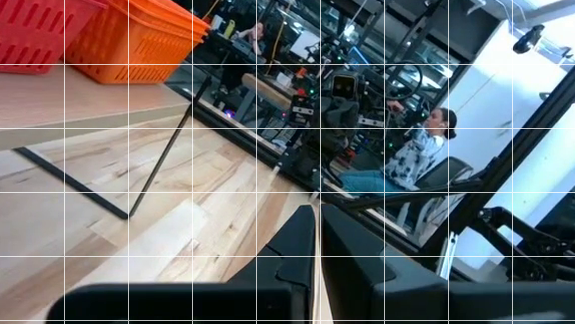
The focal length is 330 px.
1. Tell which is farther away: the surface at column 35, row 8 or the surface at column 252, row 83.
surface at column 252, row 83
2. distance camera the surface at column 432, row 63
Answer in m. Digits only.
4.571
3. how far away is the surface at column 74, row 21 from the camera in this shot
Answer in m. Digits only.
0.177
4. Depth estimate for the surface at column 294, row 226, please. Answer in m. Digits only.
0.087
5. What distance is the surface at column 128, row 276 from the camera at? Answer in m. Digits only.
0.293
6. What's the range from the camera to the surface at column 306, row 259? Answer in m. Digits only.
0.068
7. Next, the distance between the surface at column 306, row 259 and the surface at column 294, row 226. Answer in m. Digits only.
0.019
